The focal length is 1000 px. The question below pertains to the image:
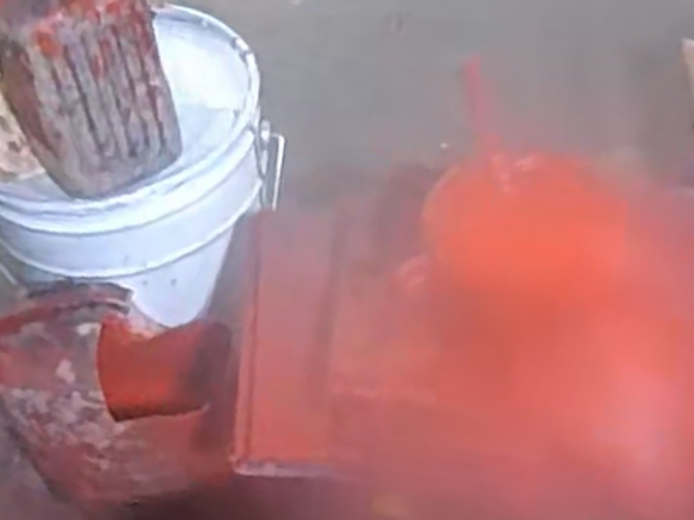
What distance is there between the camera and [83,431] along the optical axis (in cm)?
87.3

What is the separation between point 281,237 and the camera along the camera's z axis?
0.844 metres

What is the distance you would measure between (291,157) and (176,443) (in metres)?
0.528

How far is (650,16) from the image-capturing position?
4.879 feet

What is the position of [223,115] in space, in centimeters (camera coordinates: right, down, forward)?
(-11.0, -12.8, 87.6)

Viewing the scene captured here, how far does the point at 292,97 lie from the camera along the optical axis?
4.580 ft

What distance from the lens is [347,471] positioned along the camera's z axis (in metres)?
0.749

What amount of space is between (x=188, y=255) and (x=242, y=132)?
0.430 feet

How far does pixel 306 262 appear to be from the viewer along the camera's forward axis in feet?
2.732

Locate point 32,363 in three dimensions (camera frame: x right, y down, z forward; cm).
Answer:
(-26.5, 8.7, 83.4)

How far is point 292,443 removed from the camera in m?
0.751

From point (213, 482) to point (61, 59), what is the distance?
0.421m

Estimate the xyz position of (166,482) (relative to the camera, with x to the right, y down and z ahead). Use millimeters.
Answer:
(-168, 205, 926)

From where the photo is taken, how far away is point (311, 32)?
4.799ft

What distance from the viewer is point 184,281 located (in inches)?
36.96
